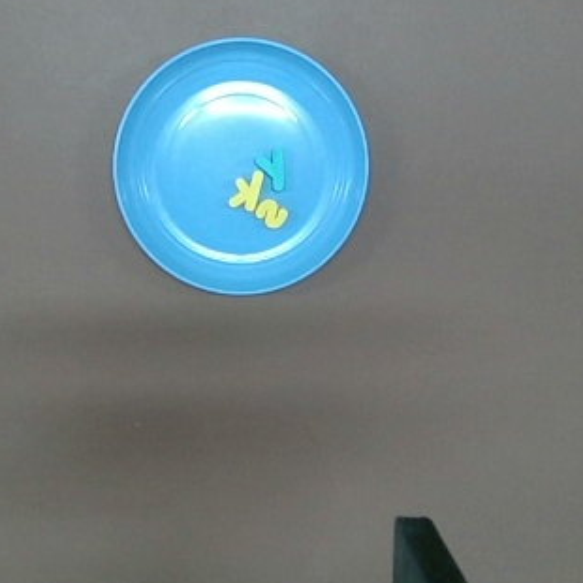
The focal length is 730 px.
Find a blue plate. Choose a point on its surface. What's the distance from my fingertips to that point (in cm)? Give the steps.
Where the fingertips would meet: at (181, 534), depth ~ 16.4 cm
Blue plate: at (241, 155), depth ~ 58.0 cm
Ahead = object depth - fingertip depth = 58.0 - 16.4 = 41.6 cm
Right of the fingertips ~ 2.1 cm
Down from the fingertips ~ -14.4 cm
Straight-line distance = sqrt(ahead**2 + right**2 + down**2) = sqrt(41.6**2 + 2.1**2 + (-14.4)**2) = 44.1 cm
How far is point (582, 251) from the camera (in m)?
0.607
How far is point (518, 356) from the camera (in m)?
0.620
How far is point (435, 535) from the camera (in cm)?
13.7
